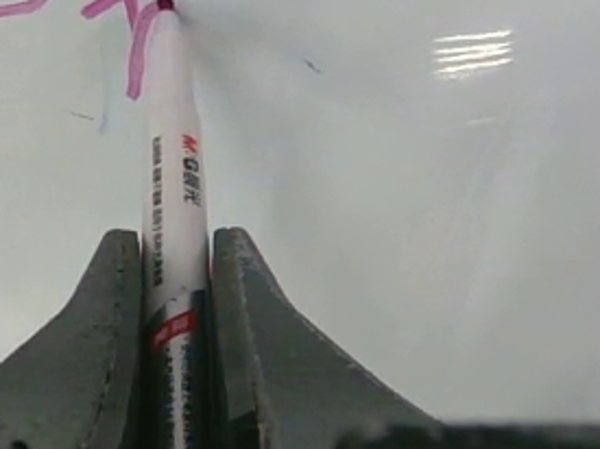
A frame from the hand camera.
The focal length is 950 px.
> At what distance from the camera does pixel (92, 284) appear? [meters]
0.12 meters
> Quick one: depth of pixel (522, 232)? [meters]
0.20 meters
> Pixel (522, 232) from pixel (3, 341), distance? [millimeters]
142 millimeters
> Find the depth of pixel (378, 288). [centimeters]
22 centimeters
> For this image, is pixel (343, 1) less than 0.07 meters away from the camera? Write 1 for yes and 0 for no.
0
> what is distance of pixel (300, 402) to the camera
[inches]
3 inches
